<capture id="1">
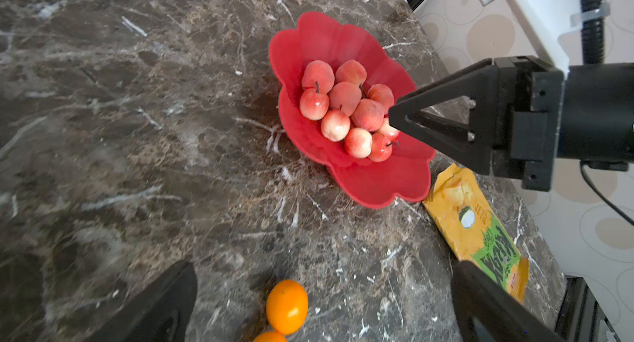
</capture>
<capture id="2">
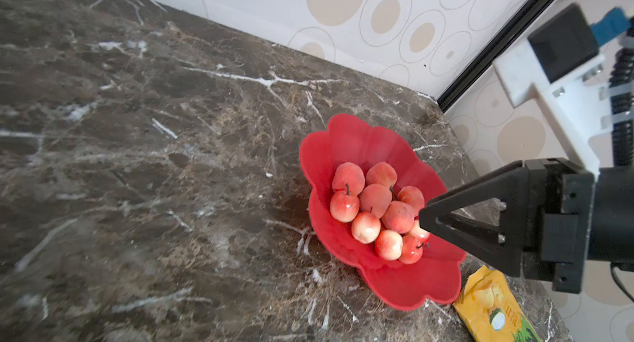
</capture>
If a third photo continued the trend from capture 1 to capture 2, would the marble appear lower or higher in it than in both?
lower

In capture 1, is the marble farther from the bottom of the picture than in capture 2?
yes

